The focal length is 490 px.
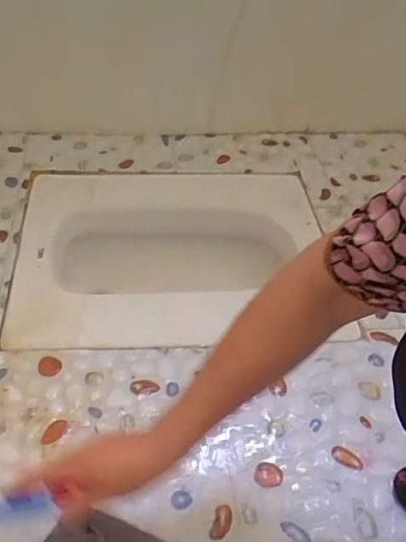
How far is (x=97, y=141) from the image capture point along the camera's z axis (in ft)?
3.386

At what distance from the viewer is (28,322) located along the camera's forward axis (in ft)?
2.241

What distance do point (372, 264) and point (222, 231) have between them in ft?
1.994

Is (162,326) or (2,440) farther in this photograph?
(162,326)

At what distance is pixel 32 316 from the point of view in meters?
0.692

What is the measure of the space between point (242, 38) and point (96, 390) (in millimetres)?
628

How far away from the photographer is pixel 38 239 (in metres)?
0.830

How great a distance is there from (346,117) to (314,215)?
0.326 meters

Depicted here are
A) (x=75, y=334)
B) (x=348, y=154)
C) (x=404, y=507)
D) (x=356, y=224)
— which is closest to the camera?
(x=356, y=224)

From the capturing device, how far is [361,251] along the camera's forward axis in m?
0.351

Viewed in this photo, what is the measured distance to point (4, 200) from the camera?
866 millimetres

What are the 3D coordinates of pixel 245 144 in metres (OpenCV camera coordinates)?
(0.087, -0.265, 1.078)

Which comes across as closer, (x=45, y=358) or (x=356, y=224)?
(x=356, y=224)

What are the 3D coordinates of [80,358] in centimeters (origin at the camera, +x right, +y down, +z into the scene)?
(-16.6, 11.8, 64.5)

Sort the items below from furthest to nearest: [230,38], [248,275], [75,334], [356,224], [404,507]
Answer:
[248,275], [230,38], [75,334], [404,507], [356,224]

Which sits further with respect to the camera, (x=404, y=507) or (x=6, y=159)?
(x=6, y=159)

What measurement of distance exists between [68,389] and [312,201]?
1.972ft

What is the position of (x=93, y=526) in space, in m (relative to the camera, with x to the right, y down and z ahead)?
(-0.112, 0.264, 0.477)

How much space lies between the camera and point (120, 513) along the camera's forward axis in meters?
0.494

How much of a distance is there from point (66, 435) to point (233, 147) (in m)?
0.711

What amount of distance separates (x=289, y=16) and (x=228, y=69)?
0.137m

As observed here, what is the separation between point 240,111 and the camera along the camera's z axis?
103.6 centimetres

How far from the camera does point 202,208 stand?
93.6cm
